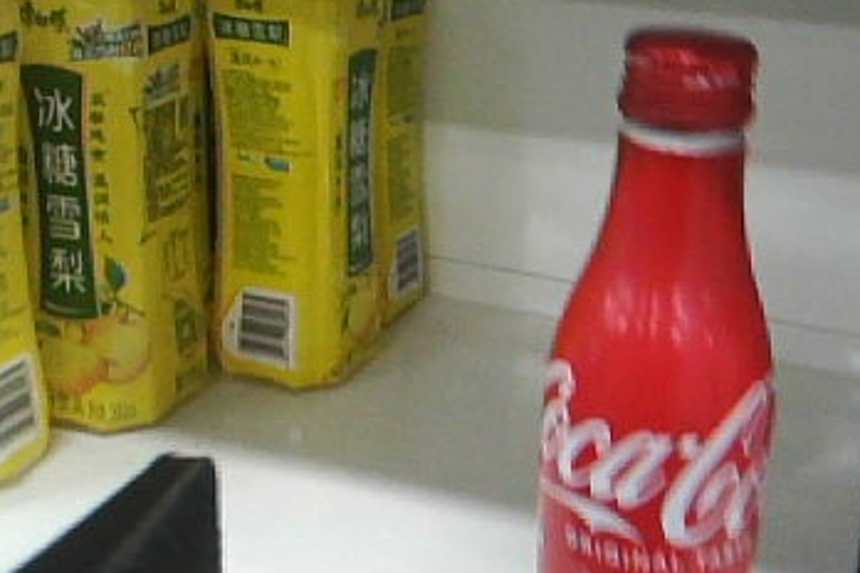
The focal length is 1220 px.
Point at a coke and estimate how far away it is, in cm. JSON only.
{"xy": [656, 458], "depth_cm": 25.2}
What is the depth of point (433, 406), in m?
0.49
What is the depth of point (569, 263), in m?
0.58
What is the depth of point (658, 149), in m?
0.25
